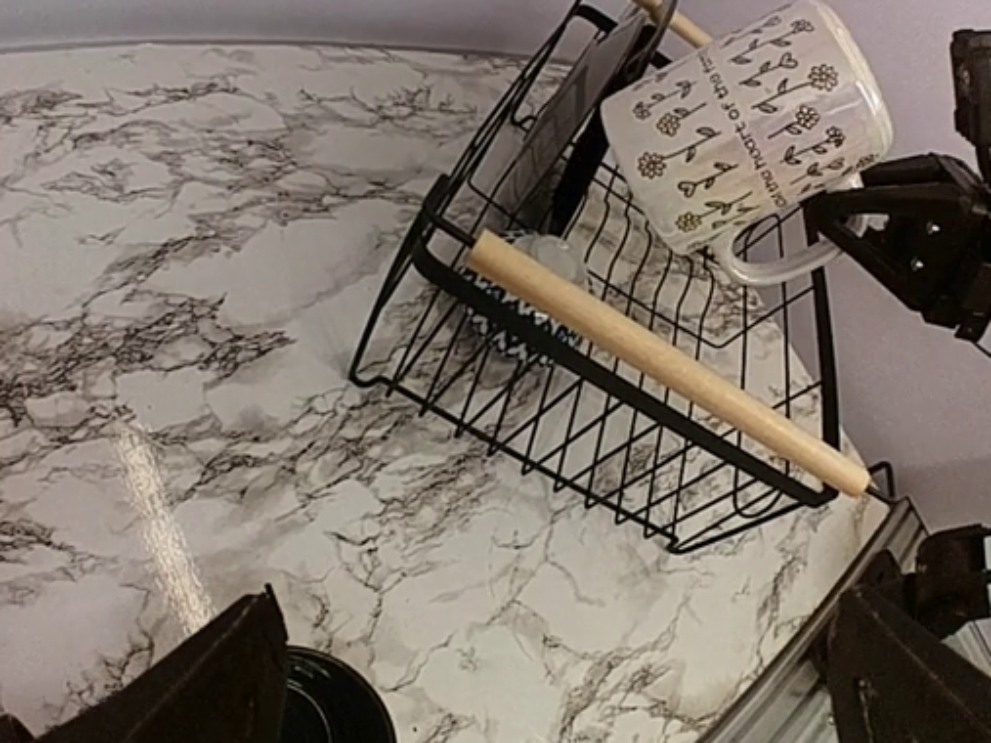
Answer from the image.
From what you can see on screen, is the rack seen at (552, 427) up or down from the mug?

Down.

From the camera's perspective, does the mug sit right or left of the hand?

Right.

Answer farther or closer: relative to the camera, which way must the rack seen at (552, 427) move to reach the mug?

Closer.

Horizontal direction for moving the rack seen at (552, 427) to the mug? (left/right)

Right.

